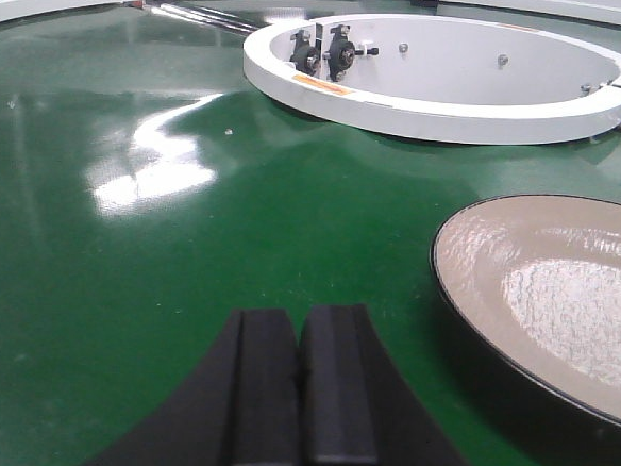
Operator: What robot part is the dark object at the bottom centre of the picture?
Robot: Gripper
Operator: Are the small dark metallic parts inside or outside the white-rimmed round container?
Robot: Inside
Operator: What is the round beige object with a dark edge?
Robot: It is a flat, plate-like disc.
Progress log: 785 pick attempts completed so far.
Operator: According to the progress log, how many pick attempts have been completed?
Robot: 785 pick attempts
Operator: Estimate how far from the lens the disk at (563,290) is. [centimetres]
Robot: around 34.3 centimetres
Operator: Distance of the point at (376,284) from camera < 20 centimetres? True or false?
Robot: false
